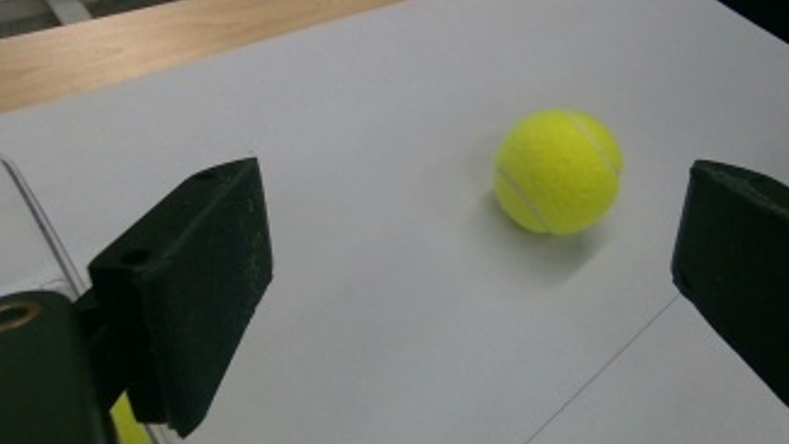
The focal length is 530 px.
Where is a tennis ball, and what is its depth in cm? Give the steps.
Pixel: (559, 156)
Endpoints: (495, 164), (618, 179)
Apparent span = sqrt((618 - 495)^2 + (179 - 164)^2) = 124 px
True span: about 6.2 cm
Depth = focal length * true span / apparent span = 530 * 6.2 / 124 = 26.5 cm
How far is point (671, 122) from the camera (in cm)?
38.9
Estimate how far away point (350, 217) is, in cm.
27.9
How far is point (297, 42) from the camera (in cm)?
36.4
